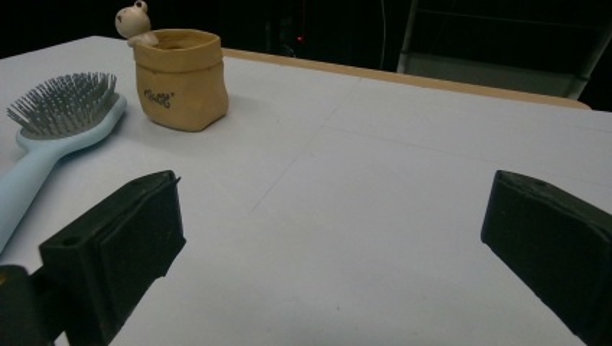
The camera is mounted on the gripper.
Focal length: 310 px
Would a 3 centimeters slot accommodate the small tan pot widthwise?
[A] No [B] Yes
A

